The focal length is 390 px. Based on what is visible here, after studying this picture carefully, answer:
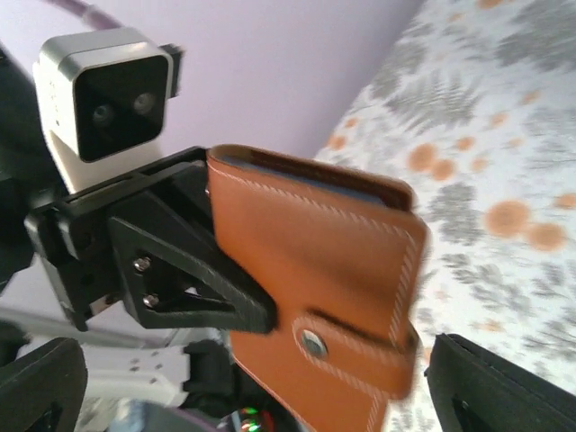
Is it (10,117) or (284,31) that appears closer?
(10,117)

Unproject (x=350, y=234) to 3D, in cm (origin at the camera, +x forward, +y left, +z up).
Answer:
(10.9, -1.7, -0.5)

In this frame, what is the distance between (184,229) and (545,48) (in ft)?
1.608

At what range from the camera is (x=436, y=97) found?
55.3 centimetres

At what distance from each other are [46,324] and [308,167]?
0.800m

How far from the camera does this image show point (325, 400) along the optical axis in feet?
0.465

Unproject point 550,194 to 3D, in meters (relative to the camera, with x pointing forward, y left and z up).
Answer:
(0.399, -0.255, 0.021)

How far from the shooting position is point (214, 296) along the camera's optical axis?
17.6cm

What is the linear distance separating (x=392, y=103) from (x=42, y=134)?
52.6 centimetres

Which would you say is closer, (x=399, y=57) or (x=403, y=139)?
(x=403, y=139)

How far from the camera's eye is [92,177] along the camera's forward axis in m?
0.169

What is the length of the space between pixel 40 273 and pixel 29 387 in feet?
2.406

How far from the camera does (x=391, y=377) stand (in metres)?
0.116

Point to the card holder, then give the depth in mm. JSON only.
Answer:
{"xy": [319, 269], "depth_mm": 122}

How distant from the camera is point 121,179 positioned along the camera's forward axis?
17.6 cm

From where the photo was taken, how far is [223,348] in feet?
1.707

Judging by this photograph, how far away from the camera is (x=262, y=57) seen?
0.623 m

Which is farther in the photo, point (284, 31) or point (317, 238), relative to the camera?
point (284, 31)
